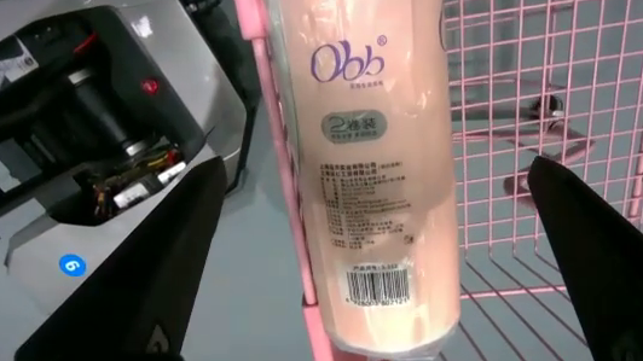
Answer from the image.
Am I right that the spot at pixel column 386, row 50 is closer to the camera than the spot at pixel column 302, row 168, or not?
yep

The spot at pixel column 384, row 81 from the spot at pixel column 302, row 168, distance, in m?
0.054 meters

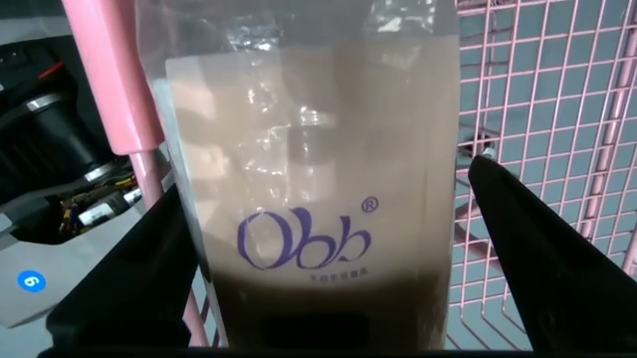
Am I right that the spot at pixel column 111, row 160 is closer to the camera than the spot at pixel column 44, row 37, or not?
nope

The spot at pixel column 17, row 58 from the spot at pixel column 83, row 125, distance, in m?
0.132 meters

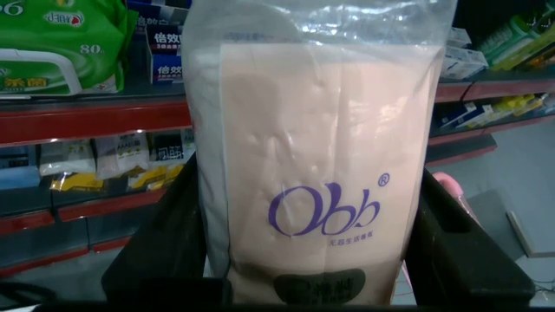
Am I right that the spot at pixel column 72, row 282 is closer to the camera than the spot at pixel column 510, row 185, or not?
yep

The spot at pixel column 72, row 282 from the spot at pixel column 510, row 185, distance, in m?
2.514 meters

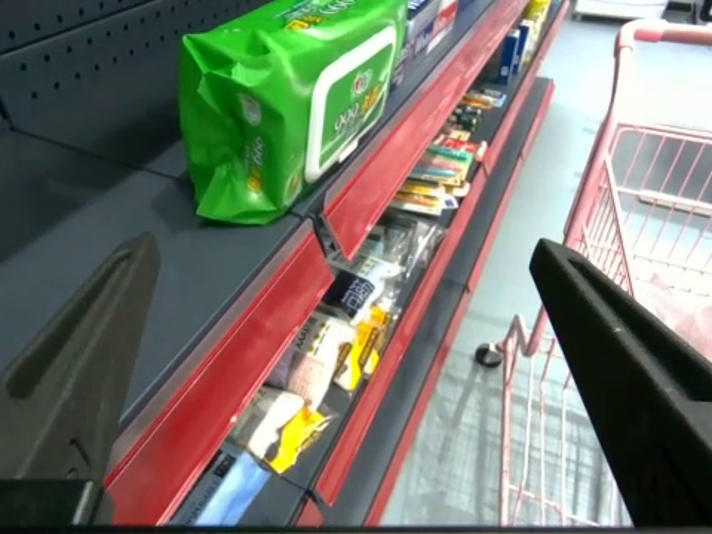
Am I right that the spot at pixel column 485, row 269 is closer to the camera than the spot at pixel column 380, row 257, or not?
nope

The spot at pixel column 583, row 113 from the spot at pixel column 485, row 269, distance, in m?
1.243 meters

